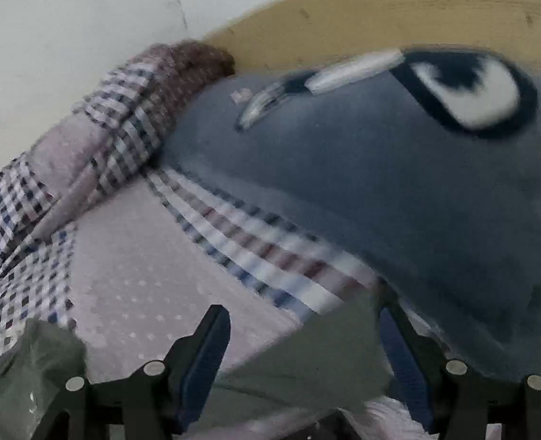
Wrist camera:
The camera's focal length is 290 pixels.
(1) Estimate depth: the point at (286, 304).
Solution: 0.316 metres.
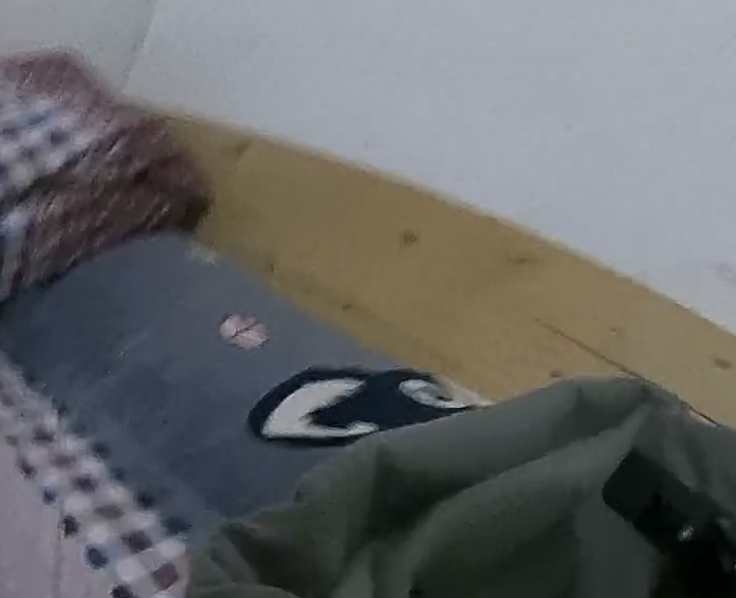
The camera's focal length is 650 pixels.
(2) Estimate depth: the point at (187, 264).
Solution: 0.873 metres.
